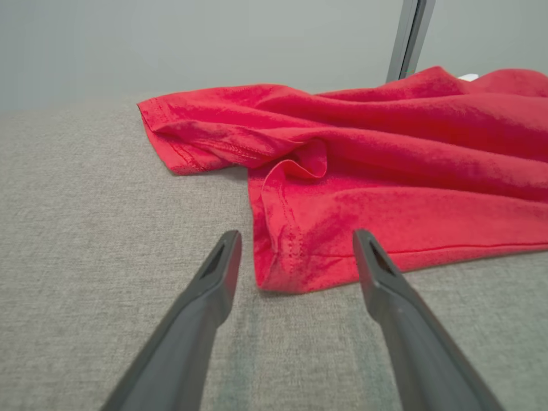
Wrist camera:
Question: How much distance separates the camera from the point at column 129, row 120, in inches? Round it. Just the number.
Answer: 11

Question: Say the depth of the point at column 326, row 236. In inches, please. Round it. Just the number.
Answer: 6

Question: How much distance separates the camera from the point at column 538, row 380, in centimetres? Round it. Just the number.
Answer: 10

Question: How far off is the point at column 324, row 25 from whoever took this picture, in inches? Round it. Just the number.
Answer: 21

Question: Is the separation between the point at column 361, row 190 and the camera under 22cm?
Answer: yes

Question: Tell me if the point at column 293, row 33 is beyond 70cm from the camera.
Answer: no

